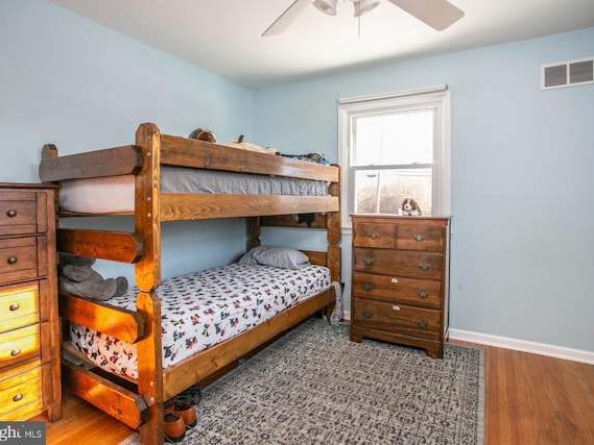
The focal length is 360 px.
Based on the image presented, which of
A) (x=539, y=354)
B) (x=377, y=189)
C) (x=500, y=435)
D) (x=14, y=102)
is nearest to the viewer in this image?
(x=500, y=435)

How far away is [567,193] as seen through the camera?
248 cm

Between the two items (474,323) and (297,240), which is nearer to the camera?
(474,323)

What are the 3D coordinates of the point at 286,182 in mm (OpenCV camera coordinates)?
(-72, -281, 2529)

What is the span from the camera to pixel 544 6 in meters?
2.10

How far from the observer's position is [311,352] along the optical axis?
2.62 meters

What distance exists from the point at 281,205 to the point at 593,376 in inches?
91.0

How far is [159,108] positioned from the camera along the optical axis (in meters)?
2.82

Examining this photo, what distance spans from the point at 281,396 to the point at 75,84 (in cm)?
230

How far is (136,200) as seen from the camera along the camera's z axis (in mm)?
1559

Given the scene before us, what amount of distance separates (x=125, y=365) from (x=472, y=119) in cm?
285

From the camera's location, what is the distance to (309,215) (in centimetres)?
344

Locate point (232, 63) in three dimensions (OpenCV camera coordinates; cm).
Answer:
(-55, -137, 308)

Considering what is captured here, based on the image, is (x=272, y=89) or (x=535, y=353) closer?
(x=535, y=353)

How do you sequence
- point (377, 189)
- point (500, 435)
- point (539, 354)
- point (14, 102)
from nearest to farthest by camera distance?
point (500, 435) < point (14, 102) < point (539, 354) < point (377, 189)

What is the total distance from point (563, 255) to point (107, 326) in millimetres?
2936

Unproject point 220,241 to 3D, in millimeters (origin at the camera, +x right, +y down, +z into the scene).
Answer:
(-722, 179, 3419)

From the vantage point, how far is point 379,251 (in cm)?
271

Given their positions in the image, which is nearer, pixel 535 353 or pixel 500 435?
pixel 500 435

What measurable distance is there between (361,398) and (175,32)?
267 centimetres

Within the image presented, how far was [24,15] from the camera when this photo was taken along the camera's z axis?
205 cm

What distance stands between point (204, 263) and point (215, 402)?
1.44 metres

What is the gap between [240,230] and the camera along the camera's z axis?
145 inches
